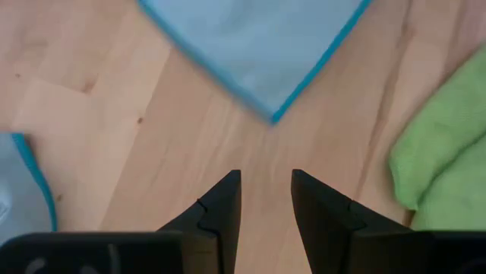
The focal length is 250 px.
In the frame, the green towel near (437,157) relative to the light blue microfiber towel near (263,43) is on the right.
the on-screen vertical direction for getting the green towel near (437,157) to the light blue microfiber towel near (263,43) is up
